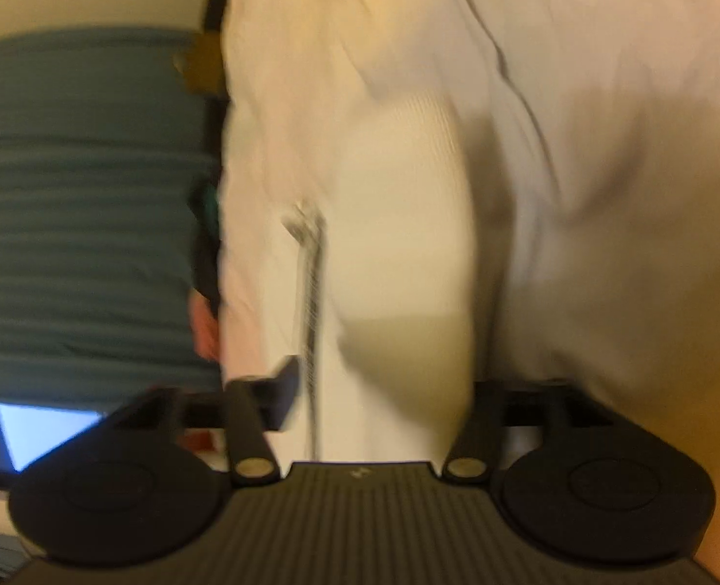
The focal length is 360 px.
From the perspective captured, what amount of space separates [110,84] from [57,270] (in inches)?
32.10

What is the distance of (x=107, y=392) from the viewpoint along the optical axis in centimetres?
124.0

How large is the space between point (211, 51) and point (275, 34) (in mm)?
975

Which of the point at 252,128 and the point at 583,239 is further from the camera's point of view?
the point at 252,128

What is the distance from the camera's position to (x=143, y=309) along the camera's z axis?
4.351ft

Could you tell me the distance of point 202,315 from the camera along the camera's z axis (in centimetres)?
126.7

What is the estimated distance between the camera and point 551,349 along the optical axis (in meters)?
0.115

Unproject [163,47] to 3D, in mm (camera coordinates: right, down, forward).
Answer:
(-883, -1083, 1162)

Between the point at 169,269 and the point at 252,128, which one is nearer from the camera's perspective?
the point at 252,128

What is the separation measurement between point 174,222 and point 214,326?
0.488m

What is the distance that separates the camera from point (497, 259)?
134 mm

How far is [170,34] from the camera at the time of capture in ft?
3.810

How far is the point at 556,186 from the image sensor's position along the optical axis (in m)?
0.111

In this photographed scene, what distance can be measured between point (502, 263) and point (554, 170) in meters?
0.041

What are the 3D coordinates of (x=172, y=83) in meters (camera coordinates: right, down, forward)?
(-0.815, -0.896, 1.223)

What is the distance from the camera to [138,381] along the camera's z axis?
4.321 ft

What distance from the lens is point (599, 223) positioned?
0.100 meters

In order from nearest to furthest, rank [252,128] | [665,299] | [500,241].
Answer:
[665,299]
[500,241]
[252,128]

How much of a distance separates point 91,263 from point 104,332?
0.291 m

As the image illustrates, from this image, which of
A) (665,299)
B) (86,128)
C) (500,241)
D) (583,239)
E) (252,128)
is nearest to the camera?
(665,299)

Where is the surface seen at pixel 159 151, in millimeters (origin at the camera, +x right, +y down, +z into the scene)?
(-831, -573, 1247)

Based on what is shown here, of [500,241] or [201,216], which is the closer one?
[500,241]

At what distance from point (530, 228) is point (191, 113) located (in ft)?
5.222
